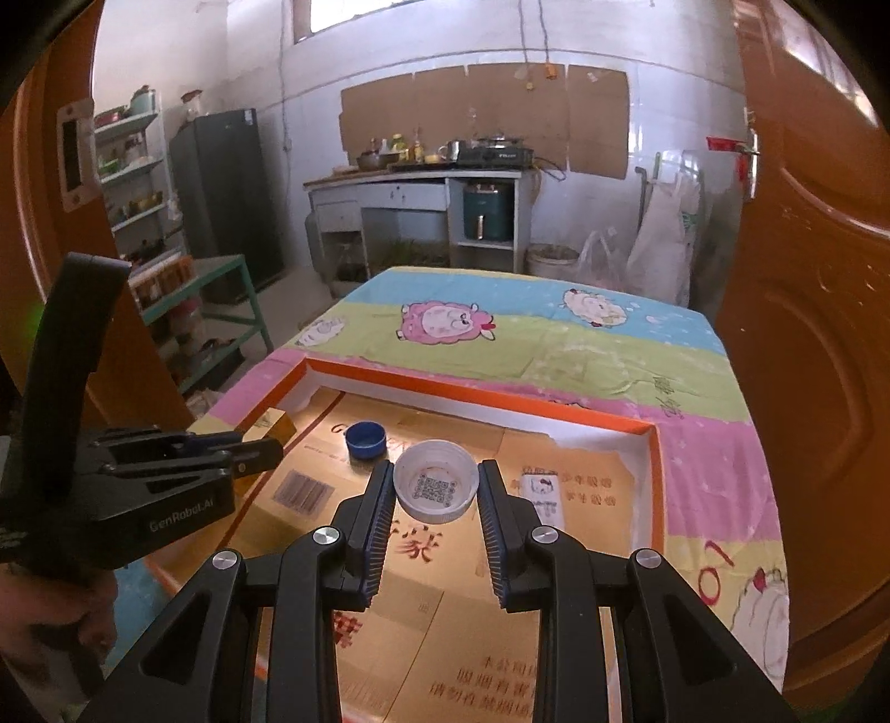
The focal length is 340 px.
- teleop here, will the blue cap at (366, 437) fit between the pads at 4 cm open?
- yes
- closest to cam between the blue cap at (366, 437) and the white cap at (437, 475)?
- The white cap is closer to the camera.
